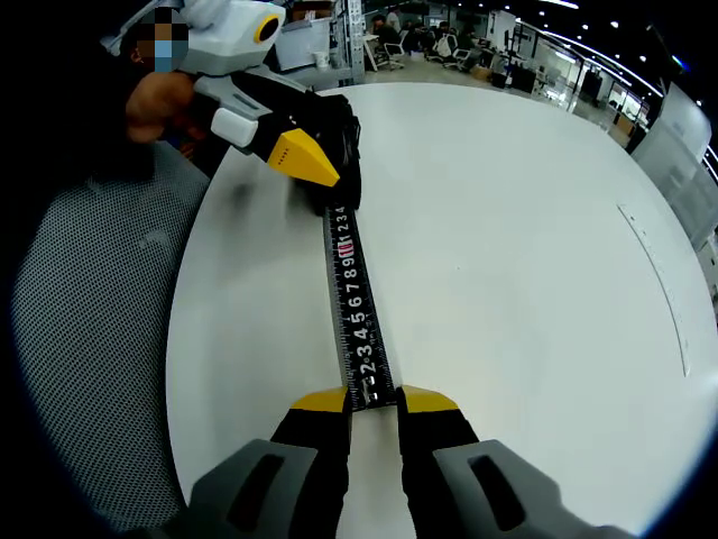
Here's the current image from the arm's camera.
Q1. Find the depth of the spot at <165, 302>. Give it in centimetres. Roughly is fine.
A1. That's 17 cm.

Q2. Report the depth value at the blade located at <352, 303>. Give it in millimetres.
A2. It's about 139 mm away.

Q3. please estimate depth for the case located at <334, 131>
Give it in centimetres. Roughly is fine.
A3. 15 cm, roughly.

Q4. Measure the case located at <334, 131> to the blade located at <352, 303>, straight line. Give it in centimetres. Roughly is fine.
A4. Somewhere around 12 cm.

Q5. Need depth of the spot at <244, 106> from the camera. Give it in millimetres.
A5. Depth: 110 mm.

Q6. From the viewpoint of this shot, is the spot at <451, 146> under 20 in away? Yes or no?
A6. Yes.

